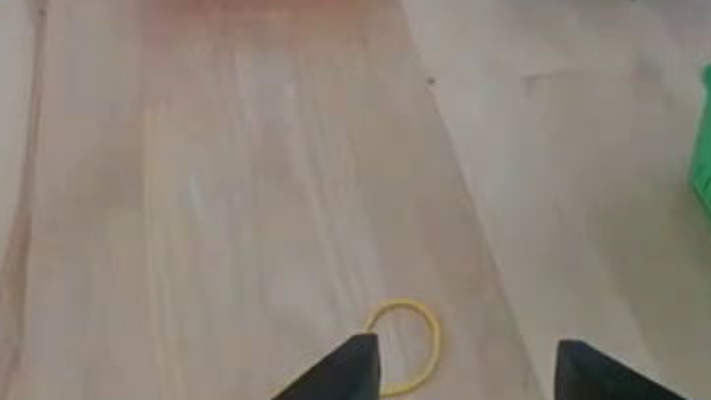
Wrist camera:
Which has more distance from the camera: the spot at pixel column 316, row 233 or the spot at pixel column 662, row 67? The spot at pixel column 662, row 67.
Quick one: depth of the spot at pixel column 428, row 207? 280 mm.
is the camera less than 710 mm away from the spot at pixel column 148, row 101 Yes.
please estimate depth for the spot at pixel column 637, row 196 280 mm.
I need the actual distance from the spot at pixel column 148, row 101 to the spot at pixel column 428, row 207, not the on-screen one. 147 mm.
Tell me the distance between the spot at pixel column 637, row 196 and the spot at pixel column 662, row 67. 91 mm.
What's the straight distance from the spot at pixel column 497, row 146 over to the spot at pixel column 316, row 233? 96 mm.
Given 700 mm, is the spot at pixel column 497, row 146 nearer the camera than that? Yes.
